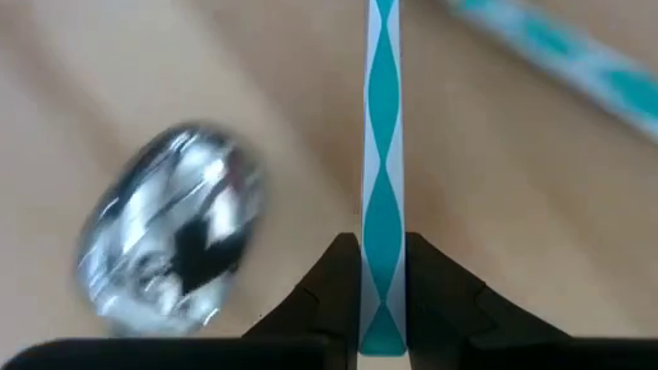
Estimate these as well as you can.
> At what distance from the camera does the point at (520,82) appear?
4 in
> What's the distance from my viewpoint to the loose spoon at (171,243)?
4 in
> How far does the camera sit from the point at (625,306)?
5 in
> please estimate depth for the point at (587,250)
4 in
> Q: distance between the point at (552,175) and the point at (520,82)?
1 in
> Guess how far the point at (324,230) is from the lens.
5 in
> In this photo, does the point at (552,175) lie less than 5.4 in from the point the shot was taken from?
yep
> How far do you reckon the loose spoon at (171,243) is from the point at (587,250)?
4 in
